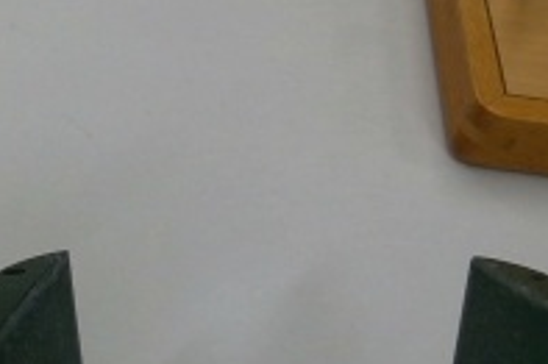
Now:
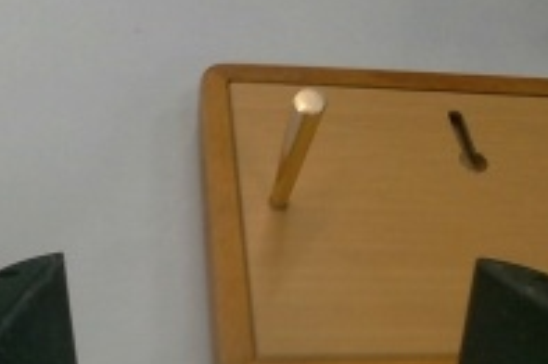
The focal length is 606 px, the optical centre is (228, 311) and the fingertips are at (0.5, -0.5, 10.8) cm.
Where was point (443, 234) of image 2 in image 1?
out of view
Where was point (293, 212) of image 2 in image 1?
out of view
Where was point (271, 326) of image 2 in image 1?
[517, 75]
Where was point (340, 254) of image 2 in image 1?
out of view
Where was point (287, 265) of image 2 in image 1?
[530, 33]
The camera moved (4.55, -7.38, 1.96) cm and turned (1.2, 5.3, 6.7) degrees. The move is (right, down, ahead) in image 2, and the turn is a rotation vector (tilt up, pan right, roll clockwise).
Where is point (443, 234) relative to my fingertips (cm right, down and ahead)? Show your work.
Same point in image 1: out of view, so can't triangulate
Depth by eye ≈ 17.5 cm
Right of the camera = (x - centre x) · depth / focal length = (443 - 228) · 17.5 / 606 = 6.2 cm
Down from the camera = (y - centre y) · depth / focal length = (234 - 311) · 17.5 / 606 = -2.2 cm
From the fingertips = (right, down, depth) - fingertips = (6.2, -2.2, 17.5) - (0.5, -0.5, 10.8) = (5.7, -1.7, 6.7) cm
Would the fingertips close on that exact spot? no
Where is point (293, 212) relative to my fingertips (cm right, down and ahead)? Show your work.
Same point in image 1: out of view, so can't triangulate
Depth by eye ≈ 17.3 cm
Right of the camera = (x - centre x) · depth / focal length = (293 - 228) · 17.3 / 606 = 1.9 cm
Down from the camera = (y - centre y) · depth / focal length = (212 - 311) · 17.3 / 606 = -2.8 cm
From the fingertips = (right, down, depth) - fingertips = (1.9, -2.8, 17.3) - (0.5, -0.5, 10.8) = (1.4, -2.3, 6.5) cm
Would the fingertips close on that exact spot? no
